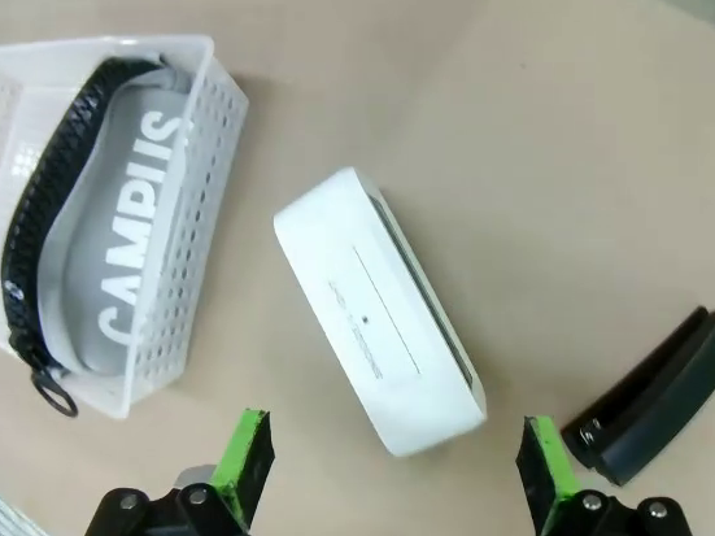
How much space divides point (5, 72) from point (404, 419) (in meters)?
0.430

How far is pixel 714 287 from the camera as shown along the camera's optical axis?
0.235 metres

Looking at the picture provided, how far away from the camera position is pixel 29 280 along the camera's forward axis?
0.220 m

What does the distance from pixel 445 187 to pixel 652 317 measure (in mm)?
151

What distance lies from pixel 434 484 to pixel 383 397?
0.105 metres

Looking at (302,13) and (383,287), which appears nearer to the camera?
(383,287)

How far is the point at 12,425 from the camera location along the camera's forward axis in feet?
1.165

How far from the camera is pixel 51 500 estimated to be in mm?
343

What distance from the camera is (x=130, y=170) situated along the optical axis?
0.268m

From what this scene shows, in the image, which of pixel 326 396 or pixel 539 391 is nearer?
pixel 539 391

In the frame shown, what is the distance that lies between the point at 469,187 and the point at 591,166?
0.078 metres

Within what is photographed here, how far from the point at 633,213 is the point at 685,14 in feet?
0.532

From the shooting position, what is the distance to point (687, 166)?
24.1 cm

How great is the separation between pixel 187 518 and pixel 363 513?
225 mm

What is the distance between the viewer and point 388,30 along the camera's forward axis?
0.937 ft

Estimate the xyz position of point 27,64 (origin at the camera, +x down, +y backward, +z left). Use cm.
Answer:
(-17.5, -30.3, 28.1)

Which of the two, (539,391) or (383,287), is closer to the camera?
(383,287)

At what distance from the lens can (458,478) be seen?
0.267 metres

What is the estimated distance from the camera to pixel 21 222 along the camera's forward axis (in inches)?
8.51

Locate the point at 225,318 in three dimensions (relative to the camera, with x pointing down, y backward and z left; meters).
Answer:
(0.033, -0.303, 0.088)

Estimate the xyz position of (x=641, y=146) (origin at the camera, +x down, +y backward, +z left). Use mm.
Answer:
(-77, -249, -176)
